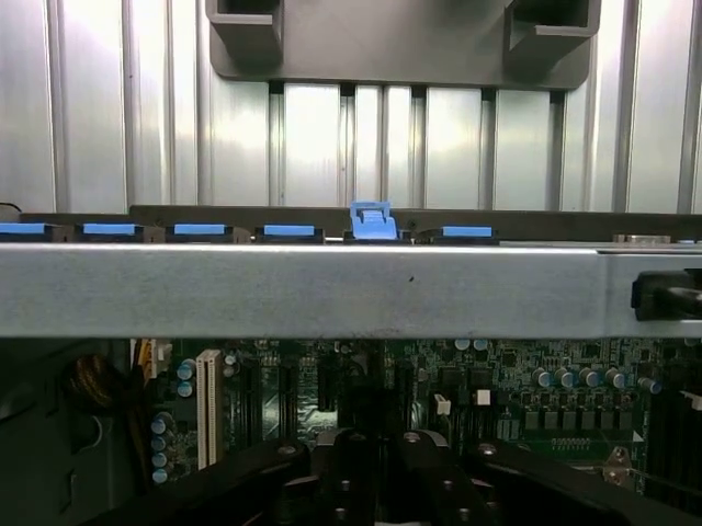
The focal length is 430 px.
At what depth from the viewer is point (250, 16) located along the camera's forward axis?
19.7 centimetres

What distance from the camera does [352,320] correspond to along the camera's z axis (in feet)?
0.254

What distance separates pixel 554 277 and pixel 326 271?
41mm

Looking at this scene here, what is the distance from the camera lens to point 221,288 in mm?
76

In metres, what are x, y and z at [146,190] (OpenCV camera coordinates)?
(-0.112, -0.043, 0.235)

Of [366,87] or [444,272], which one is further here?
[366,87]

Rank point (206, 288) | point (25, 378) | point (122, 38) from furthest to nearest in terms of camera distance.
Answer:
point (122, 38) > point (25, 378) > point (206, 288)

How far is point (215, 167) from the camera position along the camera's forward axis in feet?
0.779

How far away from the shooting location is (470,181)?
24.3 centimetres

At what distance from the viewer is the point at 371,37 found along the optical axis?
0.762 feet

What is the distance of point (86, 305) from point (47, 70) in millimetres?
223

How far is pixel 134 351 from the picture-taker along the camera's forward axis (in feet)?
0.651

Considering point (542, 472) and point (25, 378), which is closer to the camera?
point (542, 472)

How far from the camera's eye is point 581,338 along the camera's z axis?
7.9 cm

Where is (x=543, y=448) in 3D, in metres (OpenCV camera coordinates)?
(0.107, 0.100, 0.237)

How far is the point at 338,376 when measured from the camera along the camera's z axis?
0.230m

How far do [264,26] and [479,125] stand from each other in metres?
0.125

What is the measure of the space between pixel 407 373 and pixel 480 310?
0.158m

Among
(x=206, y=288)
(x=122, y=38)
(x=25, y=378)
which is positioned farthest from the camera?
(x=122, y=38)

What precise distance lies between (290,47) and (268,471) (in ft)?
0.706

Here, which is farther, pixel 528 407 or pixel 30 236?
pixel 528 407

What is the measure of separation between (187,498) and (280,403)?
0.500 feet

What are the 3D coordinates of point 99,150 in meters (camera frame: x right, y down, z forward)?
(-0.137, -0.064, 0.233)
